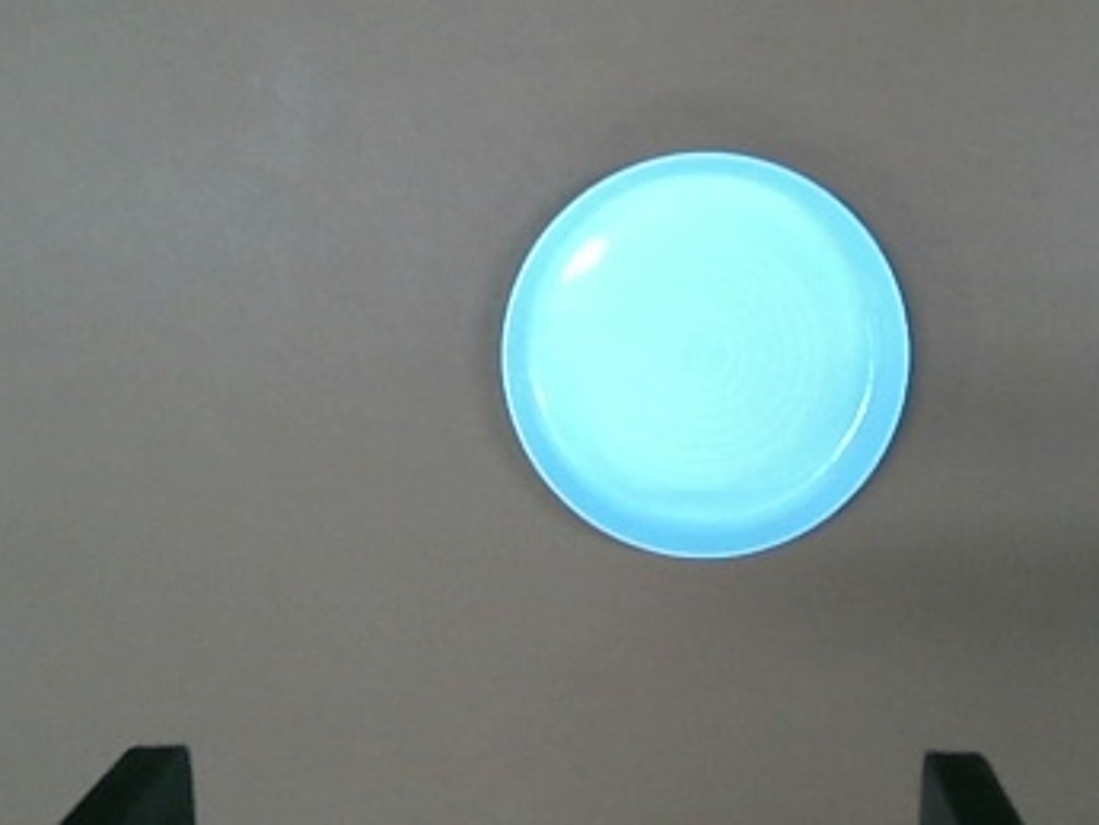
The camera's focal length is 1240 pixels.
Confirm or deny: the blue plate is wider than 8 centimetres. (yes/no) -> yes
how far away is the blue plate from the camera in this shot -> 57.7 centimetres
